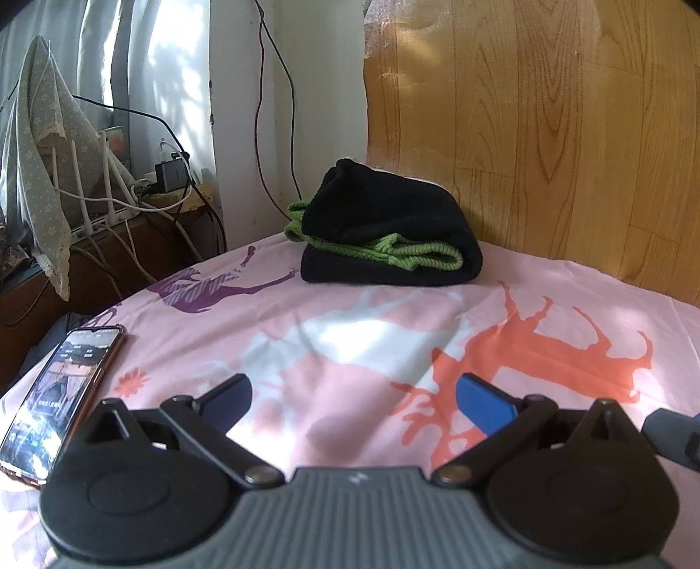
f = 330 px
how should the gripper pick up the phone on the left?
Grip it gently by its side edges and avoid pressing on the screen.

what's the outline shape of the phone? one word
Rectangular

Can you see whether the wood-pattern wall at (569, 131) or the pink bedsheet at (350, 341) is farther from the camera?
the wood-pattern wall

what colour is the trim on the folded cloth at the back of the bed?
The trim is green.

